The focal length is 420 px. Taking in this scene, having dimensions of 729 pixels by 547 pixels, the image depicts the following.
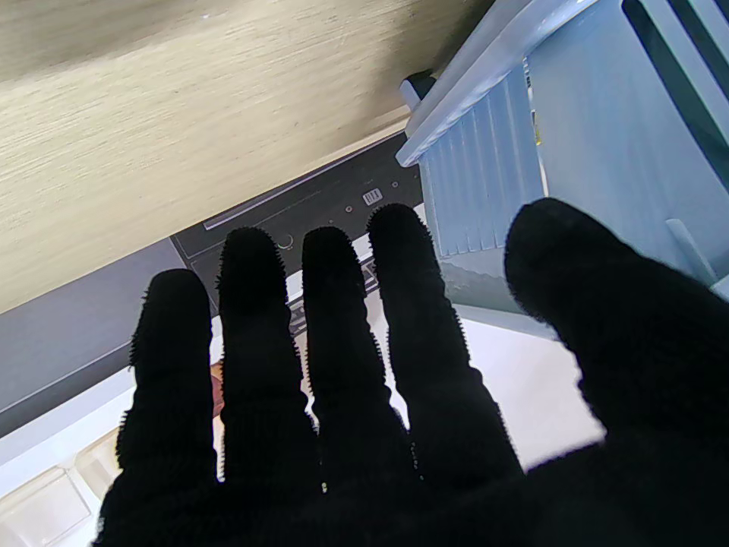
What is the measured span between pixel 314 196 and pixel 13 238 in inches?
13.23

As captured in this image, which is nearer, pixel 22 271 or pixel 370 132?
pixel 22 271

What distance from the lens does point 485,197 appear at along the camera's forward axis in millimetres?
270

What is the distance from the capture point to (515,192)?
23.6 centimetres

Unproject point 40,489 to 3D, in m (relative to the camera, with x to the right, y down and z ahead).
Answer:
(-0.350, 0.233, 0.428)

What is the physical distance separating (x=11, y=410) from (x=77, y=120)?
1.377 feet

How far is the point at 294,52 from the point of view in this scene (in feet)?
0.759

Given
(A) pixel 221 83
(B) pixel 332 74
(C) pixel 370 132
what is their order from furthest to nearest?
(C) pixel 370 132 > (B) pixel 332 74 > (A) pixel 221 83

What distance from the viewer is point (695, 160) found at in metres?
0.169

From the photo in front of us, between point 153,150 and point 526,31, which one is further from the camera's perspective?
point 153,150

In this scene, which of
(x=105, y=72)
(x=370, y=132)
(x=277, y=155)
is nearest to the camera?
(x=105, y=72)

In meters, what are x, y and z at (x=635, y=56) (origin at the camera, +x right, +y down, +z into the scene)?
(0.110, -0.088, 0.172)

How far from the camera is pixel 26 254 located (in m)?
0.301

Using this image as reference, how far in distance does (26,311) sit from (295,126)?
0.378 metres

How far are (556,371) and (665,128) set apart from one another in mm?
586

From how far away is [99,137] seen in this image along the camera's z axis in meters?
0.209

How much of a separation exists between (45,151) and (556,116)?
0.248 m

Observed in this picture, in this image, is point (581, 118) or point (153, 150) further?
point (153, 150)

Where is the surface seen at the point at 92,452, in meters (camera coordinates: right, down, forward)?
(-0.310, 0.203, 0.456)

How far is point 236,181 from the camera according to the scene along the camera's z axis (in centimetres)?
39.6

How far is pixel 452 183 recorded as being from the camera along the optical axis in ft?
1.031

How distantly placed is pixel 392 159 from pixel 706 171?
442 mm

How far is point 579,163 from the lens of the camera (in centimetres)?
19.1
